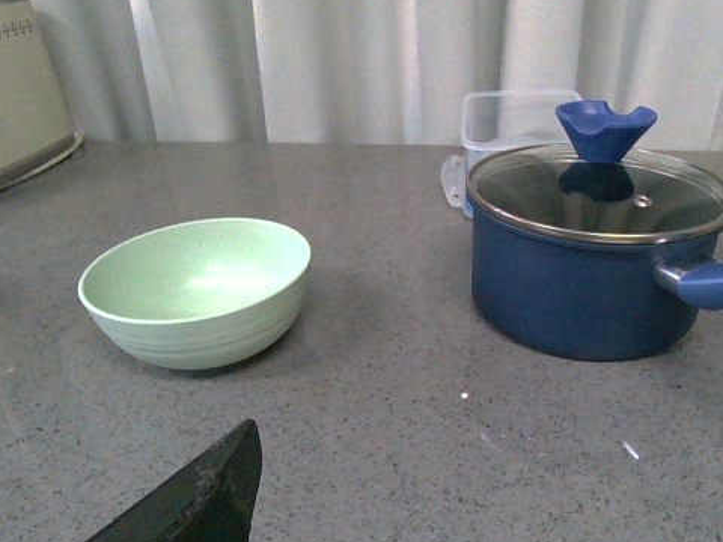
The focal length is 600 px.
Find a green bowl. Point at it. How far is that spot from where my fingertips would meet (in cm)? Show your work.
Where the fingertips would meet: at (493, 437), depth ≈ 10.0 cm
Green bowl: at (193, 292), depth ≈ 42.5 cm
Ahead = object depth − fingertip depth = 42.5 − 10.0 = 32.5 cm
Right of the fingertips ≈ -18.8 cm
Down from the fingertips ≈ -2.9 cm
Distance = √(ahead² + right² + down²) = √(32.5² + (-18.8)² + (-2.9)²) = 37.7 cm
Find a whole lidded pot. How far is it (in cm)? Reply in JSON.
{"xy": [595, 259], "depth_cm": 33.7}
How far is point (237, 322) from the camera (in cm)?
33.1
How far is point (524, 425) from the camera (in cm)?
33.1
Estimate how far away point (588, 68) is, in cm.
74.0
